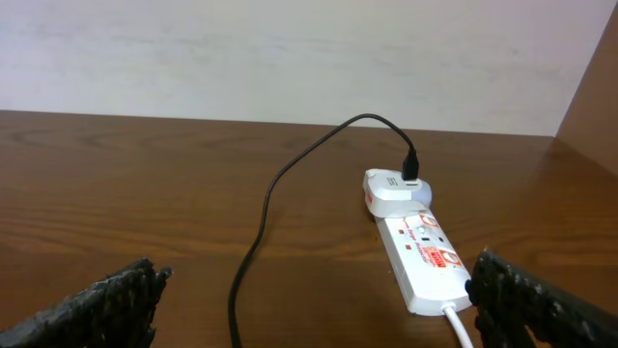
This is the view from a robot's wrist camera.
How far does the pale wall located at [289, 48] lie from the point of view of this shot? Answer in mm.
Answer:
549 mm
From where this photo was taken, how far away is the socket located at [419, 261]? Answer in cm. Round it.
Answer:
29 cm
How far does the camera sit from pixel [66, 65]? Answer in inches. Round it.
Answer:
22 in
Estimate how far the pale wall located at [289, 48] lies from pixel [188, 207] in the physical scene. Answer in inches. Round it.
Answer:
13 in
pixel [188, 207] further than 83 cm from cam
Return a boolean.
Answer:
false
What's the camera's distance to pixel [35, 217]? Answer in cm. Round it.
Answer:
34 cm
